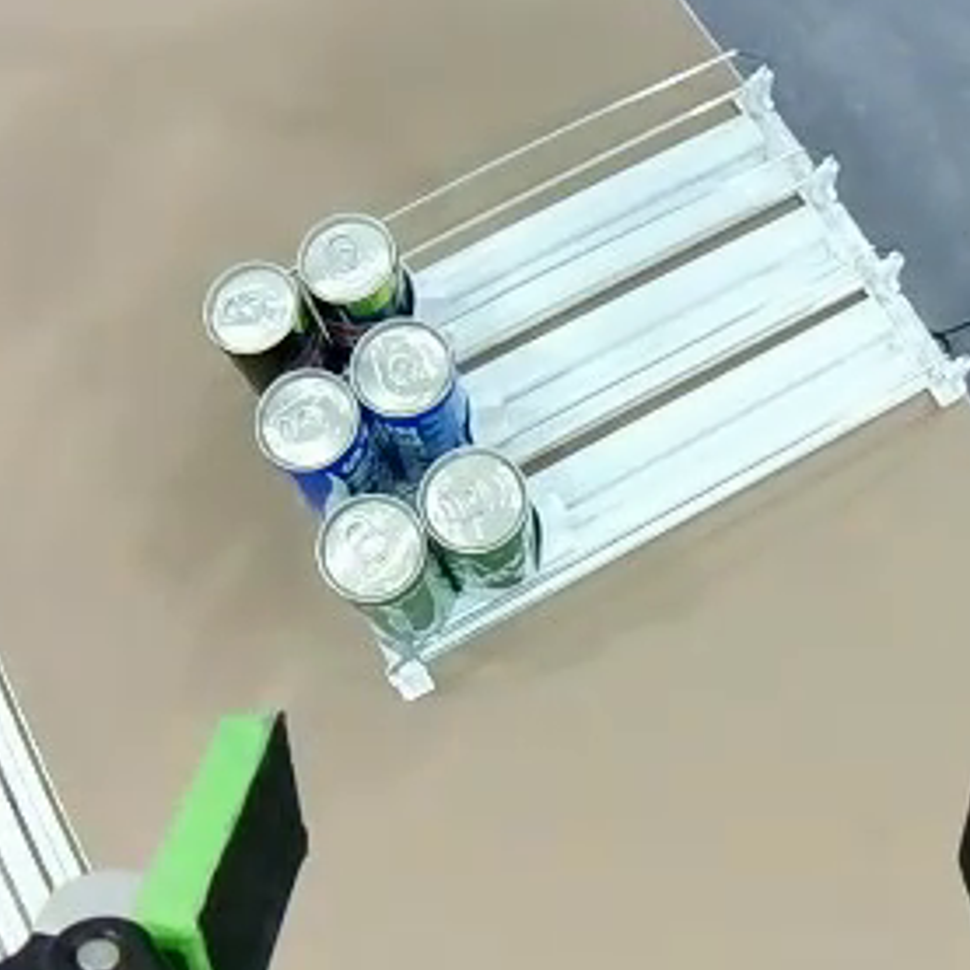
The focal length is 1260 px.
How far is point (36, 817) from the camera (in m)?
0.791
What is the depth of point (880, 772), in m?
0.682
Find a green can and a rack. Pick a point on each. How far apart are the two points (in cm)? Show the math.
Green can: at (485, 527), depth ≈ 58.3 cm
Rack: at (695, 320), depth ≈ 76.2 cm
Gap across the image ≈ 15.4 cm
Depth gap = 76.2 - 58.3 = 17.9 cm
Distance = √(gap across the image² + depth gap²) = √(15.4² + 17.9²) = 23.6 cm
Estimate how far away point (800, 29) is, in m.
1.897
